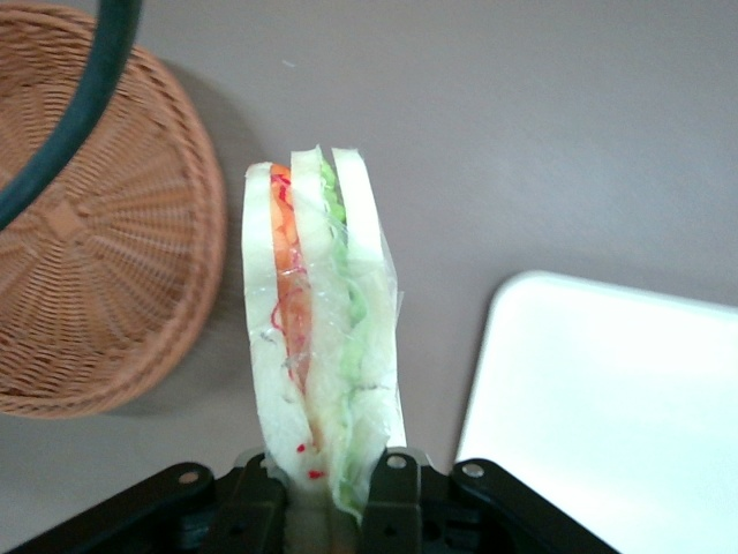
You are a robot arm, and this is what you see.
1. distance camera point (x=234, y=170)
13.8 inches
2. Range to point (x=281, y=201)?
5.1 inches
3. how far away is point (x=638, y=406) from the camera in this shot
13.3 inches
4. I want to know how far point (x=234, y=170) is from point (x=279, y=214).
9.8 inches
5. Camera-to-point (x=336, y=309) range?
4.6 inches
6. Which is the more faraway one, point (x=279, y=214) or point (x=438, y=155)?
Point (x=438, y=155)
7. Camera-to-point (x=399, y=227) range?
13.6 inches
